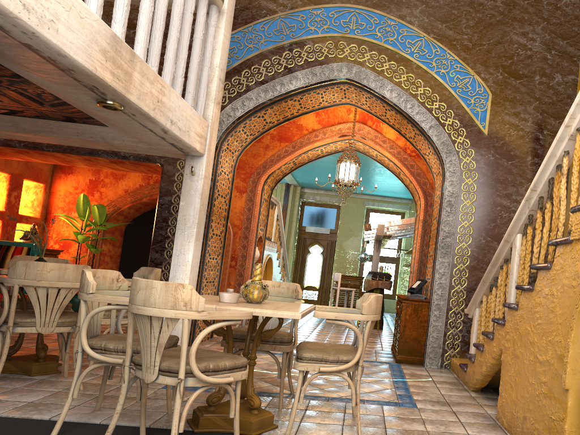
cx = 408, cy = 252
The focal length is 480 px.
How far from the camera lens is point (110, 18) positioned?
743 cm

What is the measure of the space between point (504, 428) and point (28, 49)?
4.66 meters

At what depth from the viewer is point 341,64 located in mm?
7601

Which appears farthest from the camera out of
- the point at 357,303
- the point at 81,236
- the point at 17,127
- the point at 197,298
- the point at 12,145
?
the point at 81,236

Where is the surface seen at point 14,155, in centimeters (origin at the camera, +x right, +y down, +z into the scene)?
(-640, -157, 784)

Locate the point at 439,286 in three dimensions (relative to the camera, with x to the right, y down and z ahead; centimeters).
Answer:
(53, 55, 756)

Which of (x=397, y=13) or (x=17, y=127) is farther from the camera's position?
(x=397, y=13)

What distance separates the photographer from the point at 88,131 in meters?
4.97

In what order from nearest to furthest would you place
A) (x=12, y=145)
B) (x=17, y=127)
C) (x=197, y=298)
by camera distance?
(x=197, y=298) < (x=17, y=127) < (x=12, y=145)

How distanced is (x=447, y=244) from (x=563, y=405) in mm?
4396

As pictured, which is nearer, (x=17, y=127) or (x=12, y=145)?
(x=17, y=127)

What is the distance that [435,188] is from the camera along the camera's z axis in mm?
8716

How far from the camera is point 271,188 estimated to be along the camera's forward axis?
1156 centimetres

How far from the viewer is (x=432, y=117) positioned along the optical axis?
7675 millimetres

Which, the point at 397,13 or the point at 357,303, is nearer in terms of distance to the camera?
the point at 357,303

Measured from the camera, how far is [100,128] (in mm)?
4912

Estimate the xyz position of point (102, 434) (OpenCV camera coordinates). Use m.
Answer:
(-2.20, 1.33, 3.54)

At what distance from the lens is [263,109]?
768 cm

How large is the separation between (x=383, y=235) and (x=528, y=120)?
4978 mm

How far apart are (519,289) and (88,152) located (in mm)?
6774

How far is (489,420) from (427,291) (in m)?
3.44

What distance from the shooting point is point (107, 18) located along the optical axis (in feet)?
24.3

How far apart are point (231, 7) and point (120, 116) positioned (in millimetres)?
2287
